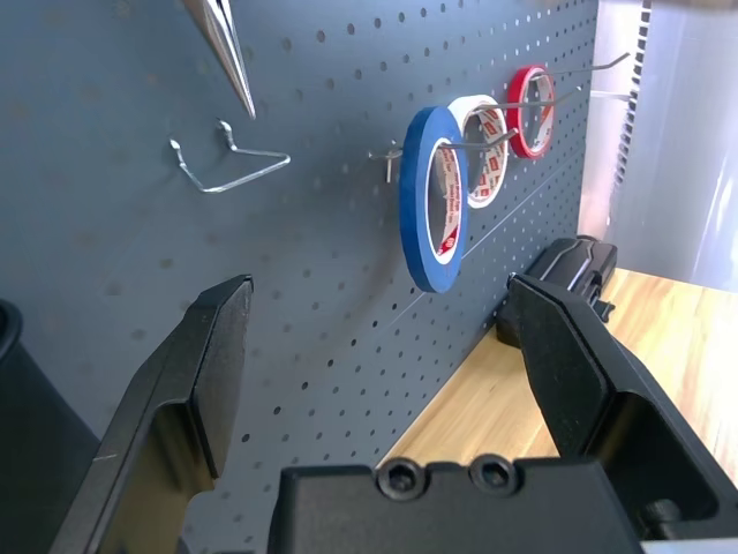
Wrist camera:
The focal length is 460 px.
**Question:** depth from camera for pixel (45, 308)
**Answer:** 6.6 in

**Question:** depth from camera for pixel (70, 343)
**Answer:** 6.9 in

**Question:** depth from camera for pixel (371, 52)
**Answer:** 10.5 in

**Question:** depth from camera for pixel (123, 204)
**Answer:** 7.1 in

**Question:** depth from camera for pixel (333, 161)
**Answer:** 10.4 in

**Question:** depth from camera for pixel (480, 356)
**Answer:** 19.1 in

